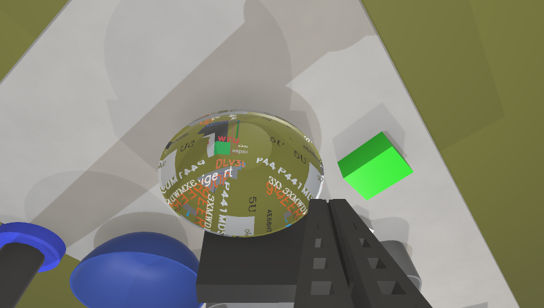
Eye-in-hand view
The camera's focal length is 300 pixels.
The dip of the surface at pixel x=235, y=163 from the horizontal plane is 1°.
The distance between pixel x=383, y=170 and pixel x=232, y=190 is 18 centimeters.
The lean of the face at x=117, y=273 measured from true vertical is 42°.
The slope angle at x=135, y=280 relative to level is 47°.
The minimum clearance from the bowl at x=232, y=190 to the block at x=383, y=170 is 5 centimeters.
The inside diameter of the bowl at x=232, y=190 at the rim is 16 centimeters.
